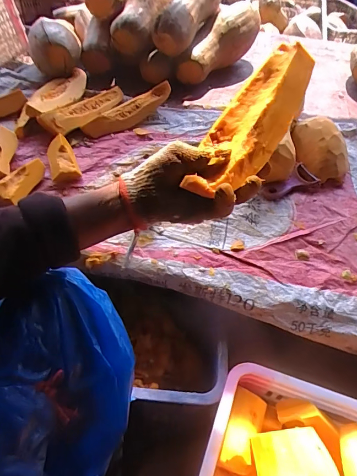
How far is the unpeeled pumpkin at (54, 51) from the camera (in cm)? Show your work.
Endpoints: (53, 18), (53, 78)
Physical span ~ 14.9 cm
Span in pixels = 78 - 18 = 60 px
Focal length ~ 350 px
Depth = focal length * physical span / span in pixels = 350 * 14.9 / 60 = 86.9 cm
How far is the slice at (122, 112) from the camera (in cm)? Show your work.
Endpoints: (86, 135), (170, 91)
Physical span ~ 22.5 cm
Span in pixels = sqrt((170 - 86)**2 + (135 - 91)**2) = 95 px
Depth = focal length * physical span / span in pixels = 350 * 22.5 / 95 = 82.9 cm
